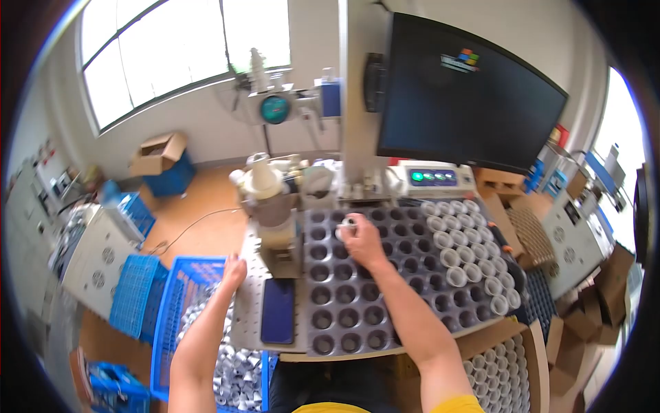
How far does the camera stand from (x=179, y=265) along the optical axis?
96.7 cm

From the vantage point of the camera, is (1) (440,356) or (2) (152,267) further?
(2) (152,267)

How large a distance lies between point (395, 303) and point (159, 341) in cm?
108.2

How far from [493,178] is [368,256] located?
2.370m

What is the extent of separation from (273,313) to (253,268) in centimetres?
14.3

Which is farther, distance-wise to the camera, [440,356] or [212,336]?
[212,336]

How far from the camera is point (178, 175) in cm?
184.6

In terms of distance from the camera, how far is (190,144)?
175.6 centimetres

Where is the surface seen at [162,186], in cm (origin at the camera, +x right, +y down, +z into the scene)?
(-188.7, -33.3, 182.8)

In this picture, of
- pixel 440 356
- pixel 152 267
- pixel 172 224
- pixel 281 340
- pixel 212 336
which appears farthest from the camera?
pixel 172 224

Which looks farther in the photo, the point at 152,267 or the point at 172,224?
the point at 172,224

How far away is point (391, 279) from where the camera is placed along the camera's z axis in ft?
1.263

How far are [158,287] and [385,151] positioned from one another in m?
1.473

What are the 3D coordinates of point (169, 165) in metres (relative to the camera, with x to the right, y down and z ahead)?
(-1.670, -0.529, 1.687)

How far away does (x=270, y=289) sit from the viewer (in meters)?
0.473

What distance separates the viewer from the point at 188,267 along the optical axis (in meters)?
1.022

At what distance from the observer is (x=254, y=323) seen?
42.2 cm

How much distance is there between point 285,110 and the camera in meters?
0.510

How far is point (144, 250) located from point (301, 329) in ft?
5.791

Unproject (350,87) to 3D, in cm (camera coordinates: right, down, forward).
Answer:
(4.8, -28.7, 40.8)

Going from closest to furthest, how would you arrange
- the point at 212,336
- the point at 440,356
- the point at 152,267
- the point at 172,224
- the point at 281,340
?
the point at 440,356
the point at 212,336
the point at 281,340
the point at 152,267
the point at 172,224

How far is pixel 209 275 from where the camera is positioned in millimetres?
1106

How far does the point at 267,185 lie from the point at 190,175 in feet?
6.913
